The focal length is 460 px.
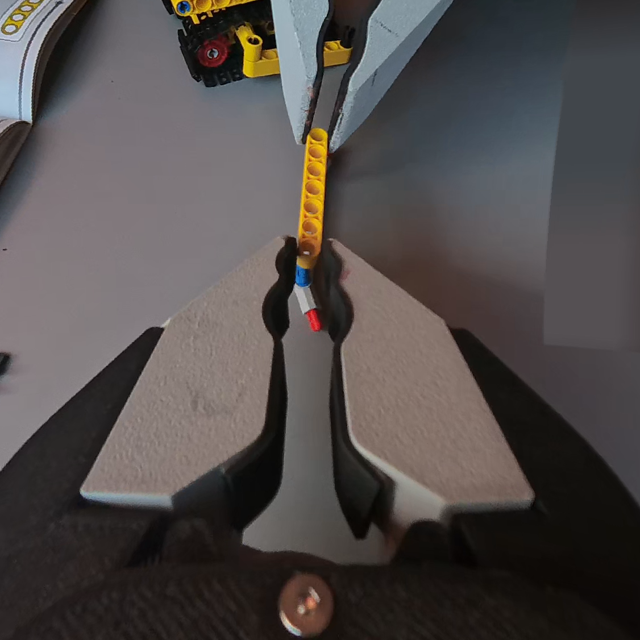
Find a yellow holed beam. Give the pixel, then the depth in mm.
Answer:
(312, 189), 159 mm

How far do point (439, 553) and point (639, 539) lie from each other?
2.7 centimetres

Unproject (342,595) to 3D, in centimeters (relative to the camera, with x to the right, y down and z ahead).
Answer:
(0.2, 3.0, 5.3)

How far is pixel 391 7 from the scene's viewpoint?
138 mm

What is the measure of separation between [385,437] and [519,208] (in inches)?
6.17

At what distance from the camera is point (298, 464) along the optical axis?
0.156m

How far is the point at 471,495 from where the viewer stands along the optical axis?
67 mm

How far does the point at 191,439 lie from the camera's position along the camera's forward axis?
0.073m

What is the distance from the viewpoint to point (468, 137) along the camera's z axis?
0.677 ft

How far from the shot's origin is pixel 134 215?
0.602ft

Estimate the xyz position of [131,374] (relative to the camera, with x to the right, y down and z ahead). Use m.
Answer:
(-0.035, 0.010, 0.085)

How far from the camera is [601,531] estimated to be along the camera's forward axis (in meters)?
0.064

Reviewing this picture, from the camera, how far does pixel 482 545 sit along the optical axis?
2.43 inches

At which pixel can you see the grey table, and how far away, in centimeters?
(119, 211), 18.4 centimeters
